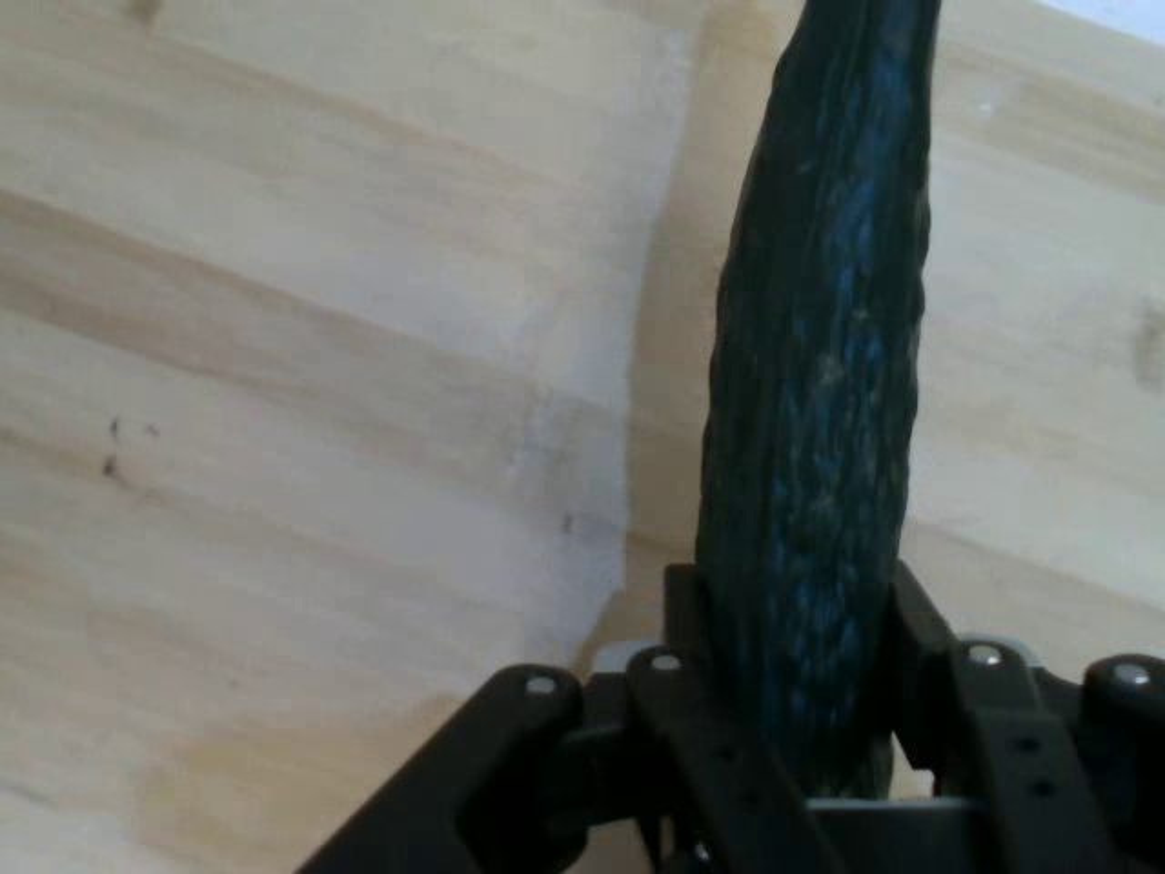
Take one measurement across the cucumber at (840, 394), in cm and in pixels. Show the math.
Actual size ~ 3.0 cm
Endpoints: (708, 386), (915, 400)
Size in the image = sqrt((915 - 708)**2 + (400 - 386)**2) = 207 px
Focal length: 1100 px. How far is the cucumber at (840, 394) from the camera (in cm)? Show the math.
Depth = focal length * actual size / size in the image = 1100 * 3.0 / 207 = 15.9 cm
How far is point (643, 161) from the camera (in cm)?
26.5
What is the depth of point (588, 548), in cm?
23.8
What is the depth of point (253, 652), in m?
0.226
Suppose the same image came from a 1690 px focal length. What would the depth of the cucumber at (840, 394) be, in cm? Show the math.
Depth = focal length * actual size / size in the image = 1690 * 3.0 / 207 = 24.5 cm
